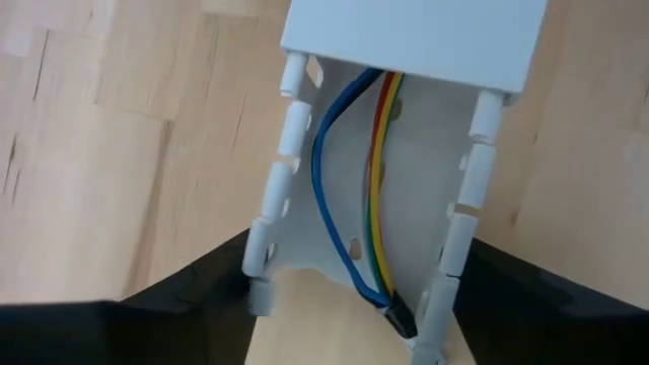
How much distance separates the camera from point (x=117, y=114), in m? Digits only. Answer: 0.133
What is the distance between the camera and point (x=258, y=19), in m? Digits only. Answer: 0.120
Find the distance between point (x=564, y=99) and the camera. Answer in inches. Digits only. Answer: 3.8
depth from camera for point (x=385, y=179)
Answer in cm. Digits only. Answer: 9.9
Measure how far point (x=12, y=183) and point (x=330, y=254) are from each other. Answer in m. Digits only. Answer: 0.149
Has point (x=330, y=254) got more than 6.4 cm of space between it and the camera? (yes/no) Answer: Yes
